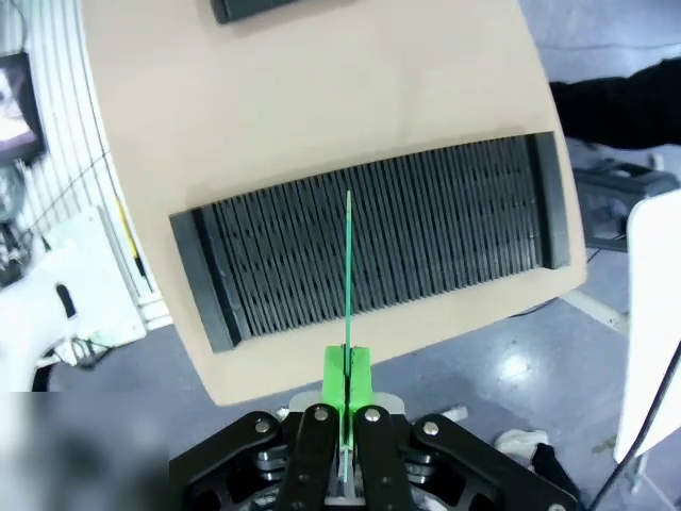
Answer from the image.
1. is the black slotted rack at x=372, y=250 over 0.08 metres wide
yes
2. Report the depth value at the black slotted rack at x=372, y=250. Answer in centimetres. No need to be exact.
Somewhere near 46 centimetres.
